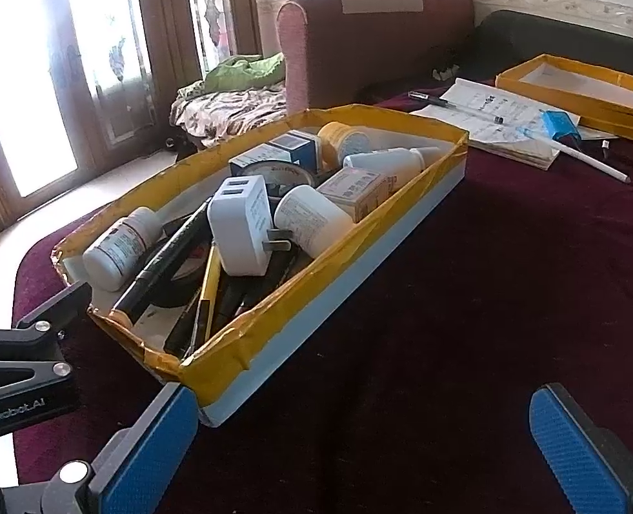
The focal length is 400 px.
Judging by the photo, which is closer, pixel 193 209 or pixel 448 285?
pixel 448 285

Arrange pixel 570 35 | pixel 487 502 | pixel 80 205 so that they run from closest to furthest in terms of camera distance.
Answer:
pixel 487 502, pixel 570 35, pixel 80 205

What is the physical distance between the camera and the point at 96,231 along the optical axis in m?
0.266

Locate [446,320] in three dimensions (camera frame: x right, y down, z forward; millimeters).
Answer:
(69, 34, 201)

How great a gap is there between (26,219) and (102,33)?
1451 mm

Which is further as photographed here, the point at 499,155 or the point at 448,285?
the point at 499,155

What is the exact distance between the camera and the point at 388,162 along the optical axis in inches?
11.42

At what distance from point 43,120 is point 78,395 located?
10.150 ft

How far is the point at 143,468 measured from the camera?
0.245 feet

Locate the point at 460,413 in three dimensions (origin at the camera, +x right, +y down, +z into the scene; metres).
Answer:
(0.062, 0.069, 0.156)

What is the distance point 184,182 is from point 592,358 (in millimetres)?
319

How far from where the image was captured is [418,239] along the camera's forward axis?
26.0 cm

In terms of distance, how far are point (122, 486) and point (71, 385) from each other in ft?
0.244

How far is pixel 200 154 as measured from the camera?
0.327 meters

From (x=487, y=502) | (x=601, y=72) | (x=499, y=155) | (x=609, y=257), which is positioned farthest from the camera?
(x=601, y=72)

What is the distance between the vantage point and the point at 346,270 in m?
0.204

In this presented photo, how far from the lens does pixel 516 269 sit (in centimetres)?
22.4

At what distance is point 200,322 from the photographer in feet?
0.630

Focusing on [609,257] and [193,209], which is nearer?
[609,257]

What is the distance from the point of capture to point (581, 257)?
0.736 feet

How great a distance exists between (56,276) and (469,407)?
30.3 cm

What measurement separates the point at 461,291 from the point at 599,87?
634 millimetres

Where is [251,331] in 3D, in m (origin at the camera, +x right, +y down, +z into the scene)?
(-0.026, 0.029, 0.155)
